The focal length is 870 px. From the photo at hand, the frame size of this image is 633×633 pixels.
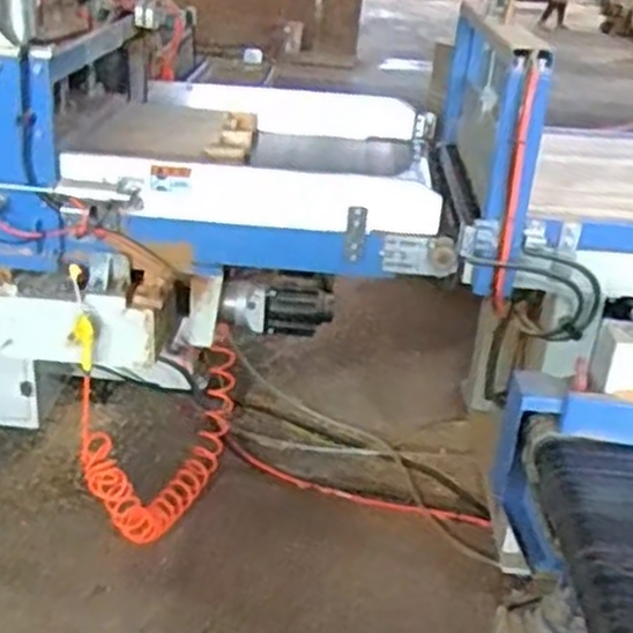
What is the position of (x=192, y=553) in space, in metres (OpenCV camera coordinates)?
(-0.312, 0.596, 2.155)

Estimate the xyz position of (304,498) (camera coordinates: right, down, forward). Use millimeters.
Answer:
(-33, 494, 2343)

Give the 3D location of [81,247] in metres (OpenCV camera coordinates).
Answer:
(-0.494, -0.144, 1.819)

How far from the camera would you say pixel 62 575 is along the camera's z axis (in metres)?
2.040

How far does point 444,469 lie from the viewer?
8.522 feet

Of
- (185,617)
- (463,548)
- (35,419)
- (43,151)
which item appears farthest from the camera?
(35,419)

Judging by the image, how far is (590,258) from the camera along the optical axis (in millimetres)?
1802

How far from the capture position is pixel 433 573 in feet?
6.927

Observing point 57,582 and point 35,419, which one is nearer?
point 57,582

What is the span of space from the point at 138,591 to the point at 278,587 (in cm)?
33.6

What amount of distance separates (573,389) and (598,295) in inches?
29.05

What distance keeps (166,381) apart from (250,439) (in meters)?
0.310

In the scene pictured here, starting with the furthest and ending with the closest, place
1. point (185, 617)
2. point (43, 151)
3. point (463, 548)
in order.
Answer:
1. point (463, 548)
2. point (185, 617)
3. point (43, 151)

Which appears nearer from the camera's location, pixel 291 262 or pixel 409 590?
pixel 291 262

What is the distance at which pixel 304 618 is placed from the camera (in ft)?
6.539

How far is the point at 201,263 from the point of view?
186.6cm

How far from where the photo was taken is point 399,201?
179.9 cm

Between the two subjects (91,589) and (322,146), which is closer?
(91,589)

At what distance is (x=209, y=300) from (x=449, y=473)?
40.20 inches

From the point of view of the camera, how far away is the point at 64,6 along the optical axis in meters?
2.106

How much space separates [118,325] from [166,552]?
665 mm

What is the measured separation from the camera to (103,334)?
72.22 inches

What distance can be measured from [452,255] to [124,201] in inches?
26.96
